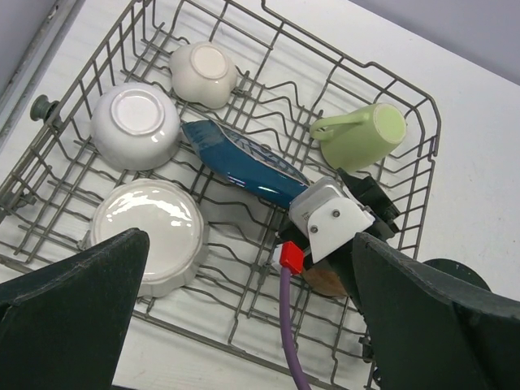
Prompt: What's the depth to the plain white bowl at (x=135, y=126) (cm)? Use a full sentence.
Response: Relative to the camera, the plain white bowl at (x=135, y=126) sits at a depth of 40.4 centimeters.

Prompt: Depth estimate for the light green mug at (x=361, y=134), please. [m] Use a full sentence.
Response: The light green mug at (x=361, y=134) has a depth from the camera of 0.461 meters.

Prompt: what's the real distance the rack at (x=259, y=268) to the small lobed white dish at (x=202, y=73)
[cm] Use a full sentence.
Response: The distance of the rack at (x=259, y=268) from the small lobed white dish at (x=202, y=73) is about 26.7 centimeters.

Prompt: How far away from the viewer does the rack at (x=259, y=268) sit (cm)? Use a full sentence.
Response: Relative to the camera, the rack at (x=259, y=268) sits at a depth of 46.1 centimeters.

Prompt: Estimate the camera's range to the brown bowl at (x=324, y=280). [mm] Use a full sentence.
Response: The brown bowl at (x=324, y=280) lies at roughly 441 millimeters from the camera.

